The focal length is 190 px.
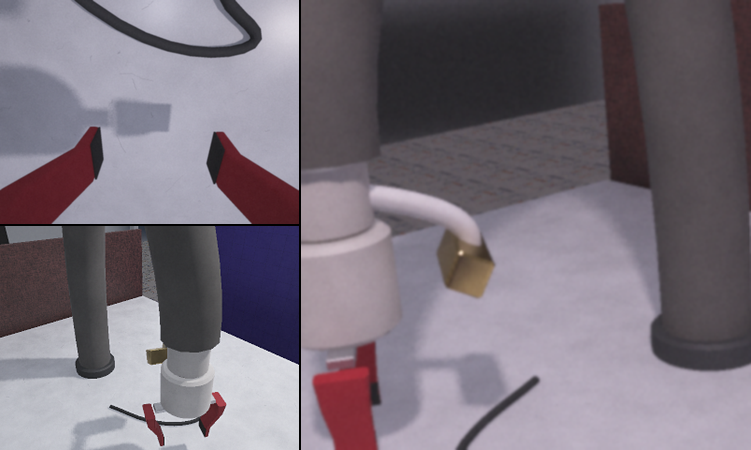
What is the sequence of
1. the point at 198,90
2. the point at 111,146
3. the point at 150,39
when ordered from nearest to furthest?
the point at 150,39, the point at 198,90, the point at 111,146

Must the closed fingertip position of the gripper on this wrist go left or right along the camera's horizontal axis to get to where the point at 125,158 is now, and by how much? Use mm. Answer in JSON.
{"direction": "left", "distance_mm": 25}

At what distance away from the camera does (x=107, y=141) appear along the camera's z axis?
15.2cm

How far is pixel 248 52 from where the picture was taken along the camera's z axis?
0.386ft

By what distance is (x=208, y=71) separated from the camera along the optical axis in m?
0.124

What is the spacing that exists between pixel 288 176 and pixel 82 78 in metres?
0.193

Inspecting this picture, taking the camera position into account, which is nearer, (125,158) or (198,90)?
(198,90)

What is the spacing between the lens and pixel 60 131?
0.148 meters

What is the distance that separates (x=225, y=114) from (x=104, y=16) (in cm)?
10.4

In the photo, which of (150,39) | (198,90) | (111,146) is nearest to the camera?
(150,39)

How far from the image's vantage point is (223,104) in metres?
0.135

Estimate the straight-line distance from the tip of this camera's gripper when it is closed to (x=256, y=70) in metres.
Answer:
0.083

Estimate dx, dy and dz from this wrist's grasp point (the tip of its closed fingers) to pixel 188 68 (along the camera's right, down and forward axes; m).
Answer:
(0.022, -0.049, 0.014)

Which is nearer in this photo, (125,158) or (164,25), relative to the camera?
(164,25)

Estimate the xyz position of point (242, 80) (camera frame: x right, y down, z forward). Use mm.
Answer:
(63, -21, 126)

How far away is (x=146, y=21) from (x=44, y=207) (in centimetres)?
10.7

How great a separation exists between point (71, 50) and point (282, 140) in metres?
0.170

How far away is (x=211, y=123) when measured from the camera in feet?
0.467

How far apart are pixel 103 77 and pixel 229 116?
96 millimetres

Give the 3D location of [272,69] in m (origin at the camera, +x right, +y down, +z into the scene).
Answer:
(0.081, -0.028, 0.122)

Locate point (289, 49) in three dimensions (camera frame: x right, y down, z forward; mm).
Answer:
(88, -39, 116)

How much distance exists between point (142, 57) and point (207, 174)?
11.8cm

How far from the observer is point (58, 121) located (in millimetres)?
144

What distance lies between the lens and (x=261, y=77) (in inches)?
4.91

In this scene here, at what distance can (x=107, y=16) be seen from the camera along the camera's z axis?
4.09 inches
